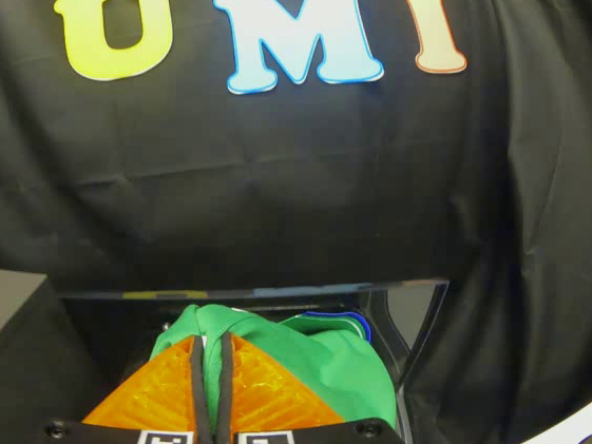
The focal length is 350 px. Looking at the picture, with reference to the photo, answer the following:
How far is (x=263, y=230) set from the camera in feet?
2.79

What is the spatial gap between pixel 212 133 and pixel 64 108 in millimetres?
391

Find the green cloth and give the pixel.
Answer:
[337,368]

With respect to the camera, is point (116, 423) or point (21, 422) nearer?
point (116, 423)

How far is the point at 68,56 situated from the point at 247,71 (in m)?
0.46

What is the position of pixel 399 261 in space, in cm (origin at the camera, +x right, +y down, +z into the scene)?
(30.5, 13.0, 97.5)

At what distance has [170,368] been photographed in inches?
4.10

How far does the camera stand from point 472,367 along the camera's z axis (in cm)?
91.5

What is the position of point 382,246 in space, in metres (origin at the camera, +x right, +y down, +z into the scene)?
(0.241, 0.077, 0.934)

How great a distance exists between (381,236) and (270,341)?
0.81m

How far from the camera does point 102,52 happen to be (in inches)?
25.28

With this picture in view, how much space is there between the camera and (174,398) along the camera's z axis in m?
0.09

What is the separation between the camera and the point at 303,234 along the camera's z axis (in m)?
0.87

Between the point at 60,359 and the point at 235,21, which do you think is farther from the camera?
the point at 235,21

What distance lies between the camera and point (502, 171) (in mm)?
779

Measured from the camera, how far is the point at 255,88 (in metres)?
0.72

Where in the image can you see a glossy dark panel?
[411, 314]

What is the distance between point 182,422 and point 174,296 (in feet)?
0.68

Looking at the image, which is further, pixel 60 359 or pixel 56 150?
pixel 56 150
